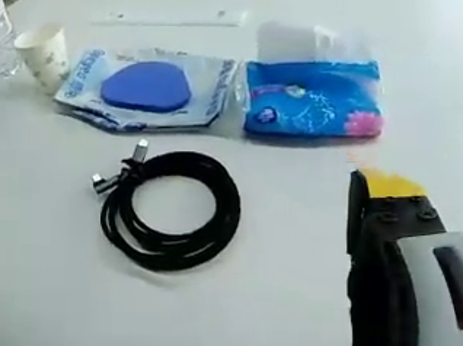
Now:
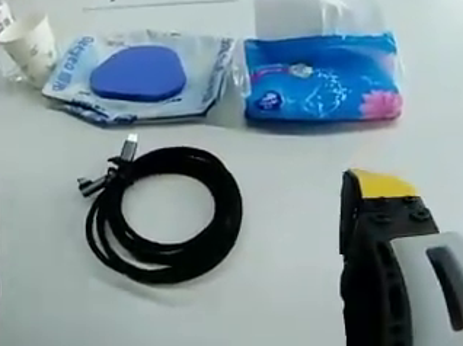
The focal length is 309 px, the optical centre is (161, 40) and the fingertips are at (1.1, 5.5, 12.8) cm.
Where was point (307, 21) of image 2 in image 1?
[303, 48]
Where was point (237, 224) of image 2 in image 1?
[236, 220]
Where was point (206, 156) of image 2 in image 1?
[209, 161]
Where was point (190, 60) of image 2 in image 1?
[195, 77]
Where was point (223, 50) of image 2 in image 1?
[225, 70]
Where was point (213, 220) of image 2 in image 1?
[214, 216]
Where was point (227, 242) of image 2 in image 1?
[227, 234]
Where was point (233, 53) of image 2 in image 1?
[235, 73]
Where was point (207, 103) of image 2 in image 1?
[211, 116]
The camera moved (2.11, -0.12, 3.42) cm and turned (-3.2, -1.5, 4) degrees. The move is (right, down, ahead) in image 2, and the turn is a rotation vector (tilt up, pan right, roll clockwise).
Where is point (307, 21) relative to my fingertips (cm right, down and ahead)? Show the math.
In image 1: (303, 48)
Lens distortion: too large to triangulate
Depth by eye ≈ 23.2 cm
Right of the camera ≈ 12.0 cm
Down from the camera ≈ -1.5 cm
Offset = (right, down, depth) - fingertips = (12.0, -1.5, 23.2) - (1.1, 5.5, 12.8) = (10.9, -7.0, 10.4) cm
Would closing now pinch that exact spot? no
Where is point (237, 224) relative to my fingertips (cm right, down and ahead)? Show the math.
In image 1: (236, 220)
Lens distortion: large, but it has little effect on this depth
Corrected for the turn = (236, 220) rotated by (3.2, 1.5, -4) degrees = (254, 193)
Parallax in y = 193 - 224 = -31 px
Pixels from centre = 193 - 40 = 153 px
Depth = (focal length · move down - pixels from centre · move ahead) / parallax = (309 · (-0.12) - 153 · 3.42) / (-31) = (-37.08 - 523.26) / (-31) = -560.34 / (-31) = 18.1 cm
Right of the camera ≈ 5.2 cm
Down from the camera ≈ 12.8 cm
Offset = (right, down, depth) - fingertips = (5.2, 12.8, 18.1) - (1.1, 5.5, 12.8) = (4.1, 7.3, 5.3) cm
Would closing now pinch that exact spot? no
